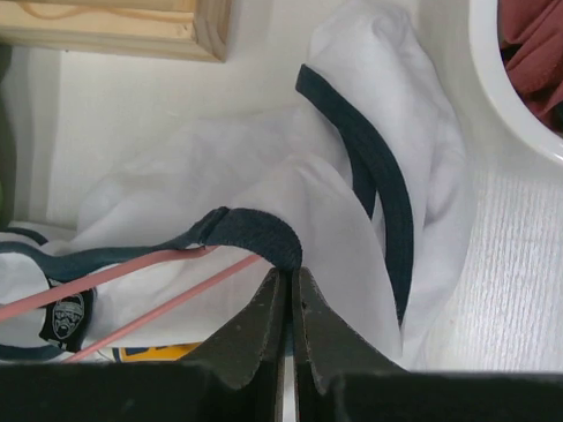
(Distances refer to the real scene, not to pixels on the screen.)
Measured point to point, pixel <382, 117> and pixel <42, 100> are 270 mm apart.
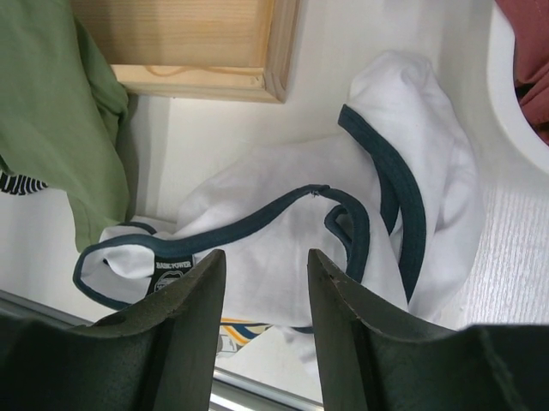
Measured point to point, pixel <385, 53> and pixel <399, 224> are 130 mm apart.
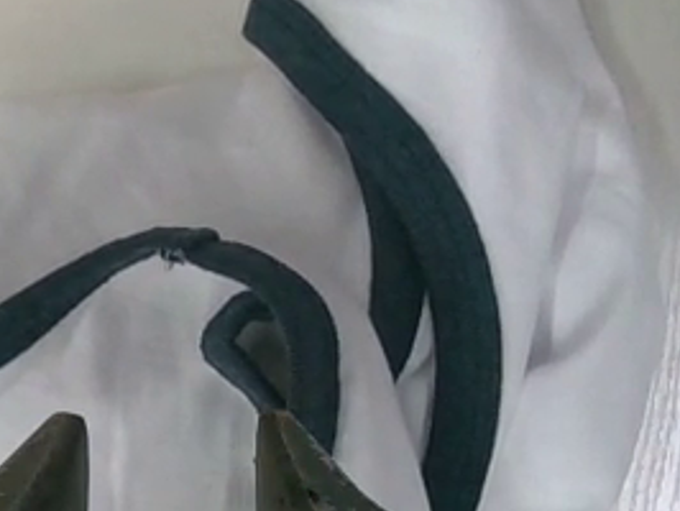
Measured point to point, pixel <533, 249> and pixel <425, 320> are 31 mm apart.
